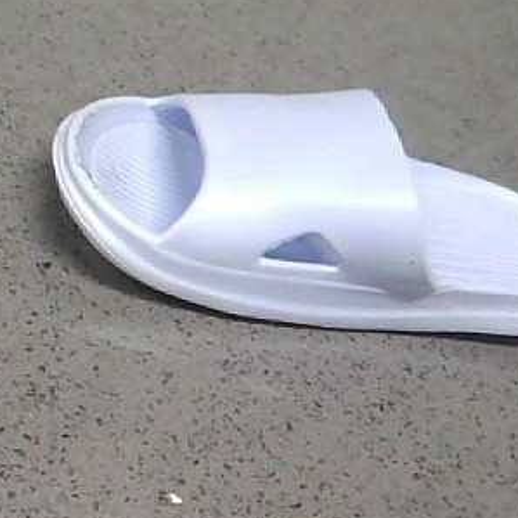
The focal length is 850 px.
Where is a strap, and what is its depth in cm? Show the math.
Pixel: (298, 165)
Edges: (198, 192), (414, 192)
Size in pixels = 414 - 198 = 216 px
Real size ≈ 7.8 cm
Depth = focal length · real size / size in pixels = 850 · 7.8 / 216 = 30.7 cm
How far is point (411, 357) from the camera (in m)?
0.336
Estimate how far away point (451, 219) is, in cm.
35.7
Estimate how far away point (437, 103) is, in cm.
47.6
